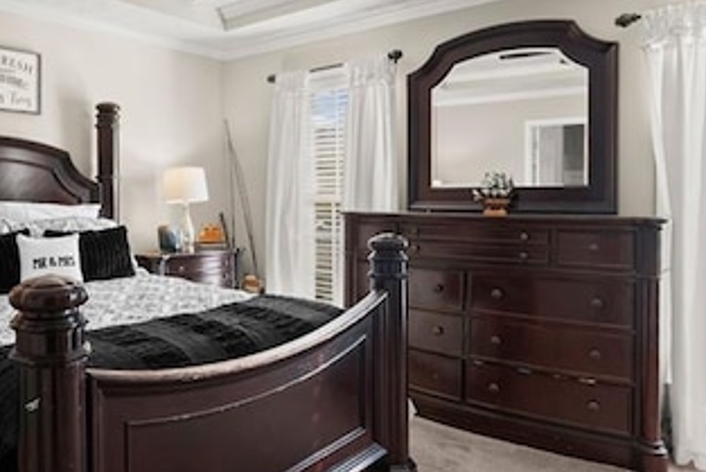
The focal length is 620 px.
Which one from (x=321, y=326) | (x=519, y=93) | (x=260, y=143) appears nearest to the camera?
(x=321, y=326)

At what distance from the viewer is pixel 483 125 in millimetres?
3899

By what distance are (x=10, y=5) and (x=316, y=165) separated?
7.75ft

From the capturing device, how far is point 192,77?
4.88 metres

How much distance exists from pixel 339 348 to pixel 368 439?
0.49 metres

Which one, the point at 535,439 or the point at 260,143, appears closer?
the point at 535,439

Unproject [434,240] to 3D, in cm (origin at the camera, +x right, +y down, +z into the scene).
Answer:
(42, 2, 358)

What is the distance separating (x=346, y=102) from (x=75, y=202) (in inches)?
79.1

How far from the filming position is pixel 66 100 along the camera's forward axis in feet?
13.0

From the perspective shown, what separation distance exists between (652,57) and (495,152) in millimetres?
912

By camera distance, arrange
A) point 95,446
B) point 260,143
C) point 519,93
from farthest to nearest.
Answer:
point 260,143 > point 519,93 > point 95,446

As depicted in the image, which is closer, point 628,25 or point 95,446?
point 95,446

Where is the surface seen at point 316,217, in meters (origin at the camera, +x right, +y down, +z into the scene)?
(-0.30, -0.14, 4.74)

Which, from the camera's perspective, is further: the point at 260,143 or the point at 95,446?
the point at 260,143

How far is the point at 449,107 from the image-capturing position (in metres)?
4.01

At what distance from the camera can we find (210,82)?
505 cm

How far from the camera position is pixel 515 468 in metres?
3.09

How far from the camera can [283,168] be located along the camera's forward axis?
4.73 m

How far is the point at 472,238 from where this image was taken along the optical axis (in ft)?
11.4

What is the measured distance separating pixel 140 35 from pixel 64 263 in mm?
2187

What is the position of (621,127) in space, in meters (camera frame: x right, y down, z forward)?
(1.38, -0.58, 3.53)

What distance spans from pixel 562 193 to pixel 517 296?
69cm

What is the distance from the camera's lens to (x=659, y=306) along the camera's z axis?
3.12m
